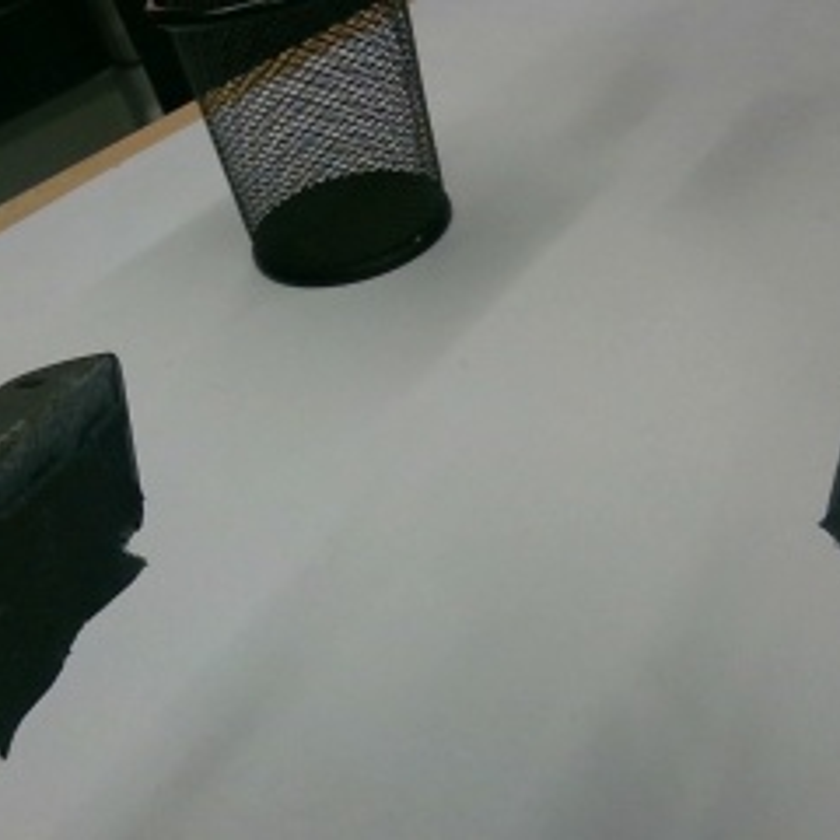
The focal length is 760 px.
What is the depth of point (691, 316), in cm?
23.3
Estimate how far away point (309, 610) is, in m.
0.178
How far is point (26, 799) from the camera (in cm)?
15.6
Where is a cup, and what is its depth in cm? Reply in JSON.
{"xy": [327, 152], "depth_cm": 26.1}
